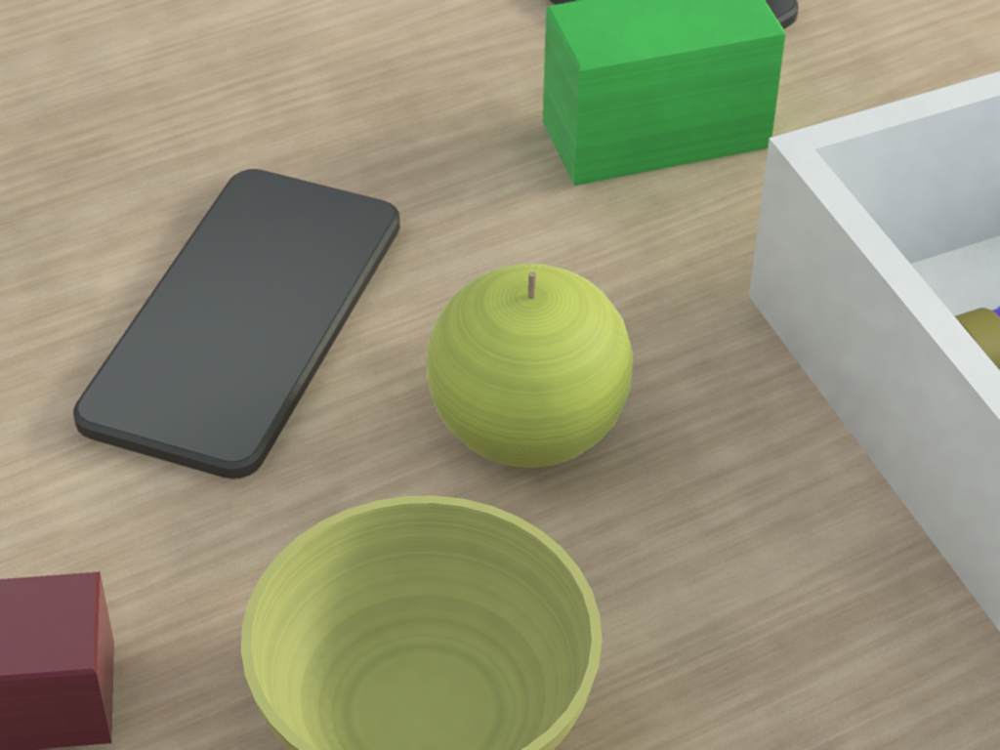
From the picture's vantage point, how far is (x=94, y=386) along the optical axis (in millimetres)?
735

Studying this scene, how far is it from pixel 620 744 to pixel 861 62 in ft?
1.159

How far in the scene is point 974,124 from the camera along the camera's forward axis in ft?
2.459

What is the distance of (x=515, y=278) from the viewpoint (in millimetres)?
696

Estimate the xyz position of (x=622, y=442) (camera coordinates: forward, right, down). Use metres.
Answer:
(0.730, 0.042, 0.023)

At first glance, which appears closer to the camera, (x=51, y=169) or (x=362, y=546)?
(x=362, y=546)

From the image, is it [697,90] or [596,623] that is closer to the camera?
[596,623]

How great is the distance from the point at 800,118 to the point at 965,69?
78 millimetres

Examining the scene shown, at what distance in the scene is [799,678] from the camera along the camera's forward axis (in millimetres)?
663

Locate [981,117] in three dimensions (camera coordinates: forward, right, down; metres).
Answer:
(0.749, 0.169, -0.090)

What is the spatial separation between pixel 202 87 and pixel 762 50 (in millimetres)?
227

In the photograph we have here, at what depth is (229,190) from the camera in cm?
80.6

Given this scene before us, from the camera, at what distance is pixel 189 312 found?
0.760 meters

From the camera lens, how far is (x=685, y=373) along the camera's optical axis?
2.472 feet

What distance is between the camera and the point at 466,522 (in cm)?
65.7

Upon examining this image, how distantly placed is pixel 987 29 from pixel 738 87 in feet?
0.479

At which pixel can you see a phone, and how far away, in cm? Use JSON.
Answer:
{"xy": [238, 324], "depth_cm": 75.6}
